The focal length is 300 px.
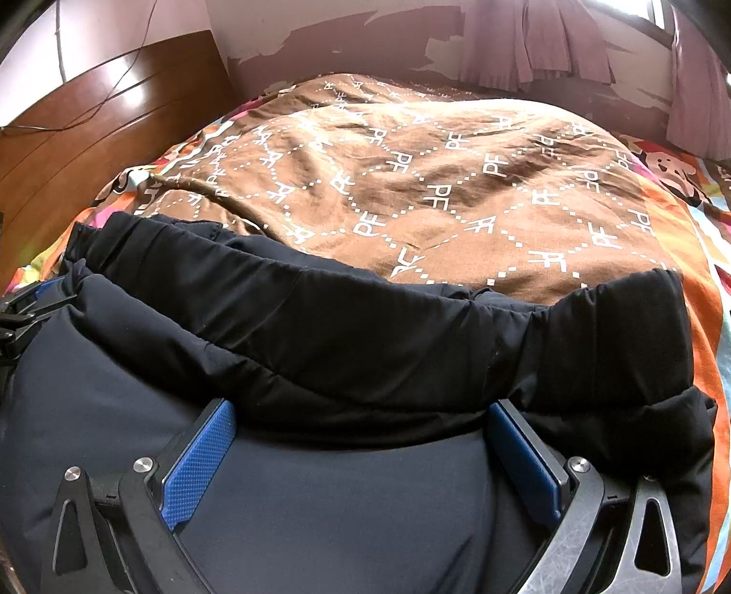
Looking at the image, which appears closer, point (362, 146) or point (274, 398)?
point (274, 398)

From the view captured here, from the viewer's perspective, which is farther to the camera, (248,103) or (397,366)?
(248,103)

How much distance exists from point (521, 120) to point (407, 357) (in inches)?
14.41

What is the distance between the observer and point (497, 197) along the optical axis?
0.26 meters

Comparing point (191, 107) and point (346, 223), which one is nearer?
point (346, 223)

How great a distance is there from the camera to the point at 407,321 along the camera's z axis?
0.11m

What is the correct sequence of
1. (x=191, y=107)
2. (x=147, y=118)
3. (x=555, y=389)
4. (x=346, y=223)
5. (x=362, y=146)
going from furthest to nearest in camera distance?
(x=191, y=107), (x=147, y=118), (x=362, y=146), (x=346, y=223), (x=555, y=389)

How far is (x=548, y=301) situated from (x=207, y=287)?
182 mm

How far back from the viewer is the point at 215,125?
65.1 cm

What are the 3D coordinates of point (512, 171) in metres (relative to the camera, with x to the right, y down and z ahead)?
(0.154, -0.135, 0.264)

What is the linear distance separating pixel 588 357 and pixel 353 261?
187mm

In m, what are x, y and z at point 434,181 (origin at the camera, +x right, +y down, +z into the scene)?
(0.072, -0.122, 0.288)

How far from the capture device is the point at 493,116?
31.5 cm

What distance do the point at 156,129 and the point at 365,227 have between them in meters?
1.05

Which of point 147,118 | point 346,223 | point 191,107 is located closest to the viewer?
point 346,223

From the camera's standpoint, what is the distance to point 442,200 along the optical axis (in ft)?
0.91

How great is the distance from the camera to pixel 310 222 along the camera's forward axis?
0.915 ft

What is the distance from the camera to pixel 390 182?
303 millimetres

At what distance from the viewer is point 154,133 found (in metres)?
0.75

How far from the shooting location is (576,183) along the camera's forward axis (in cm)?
22.7

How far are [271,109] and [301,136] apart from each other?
43.7 cm

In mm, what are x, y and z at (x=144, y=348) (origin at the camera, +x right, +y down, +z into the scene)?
(-105, 22, 110)

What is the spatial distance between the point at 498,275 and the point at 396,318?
94 millimetres
